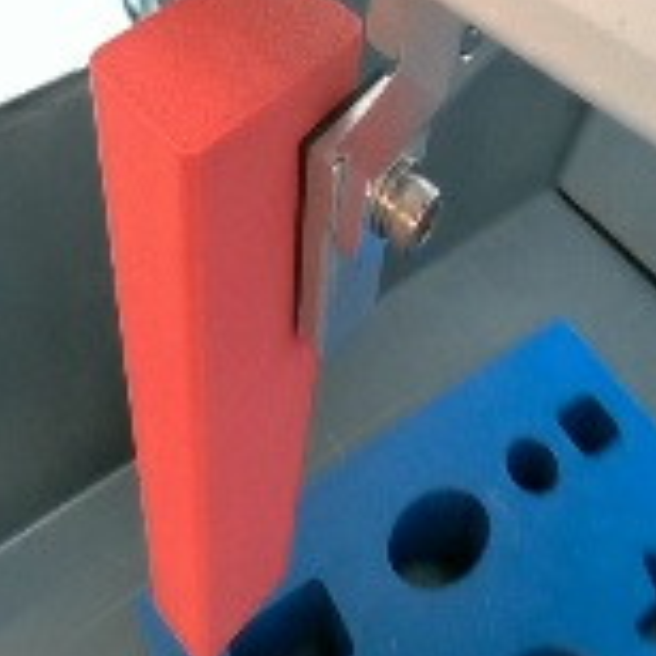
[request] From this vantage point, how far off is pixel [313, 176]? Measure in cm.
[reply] Approximately 11.7 centimetres.
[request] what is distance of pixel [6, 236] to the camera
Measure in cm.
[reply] Roughly 27.1 centimetres from the viewpoint.
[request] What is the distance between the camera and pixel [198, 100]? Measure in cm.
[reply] I'd estimate 10.4 centimetres.
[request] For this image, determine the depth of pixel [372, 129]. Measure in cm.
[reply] Estimated at 11.5 centimetres.
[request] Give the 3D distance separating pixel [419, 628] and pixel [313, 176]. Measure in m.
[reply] Best guess: 0.178 metres.
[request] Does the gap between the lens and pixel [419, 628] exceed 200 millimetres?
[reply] yes
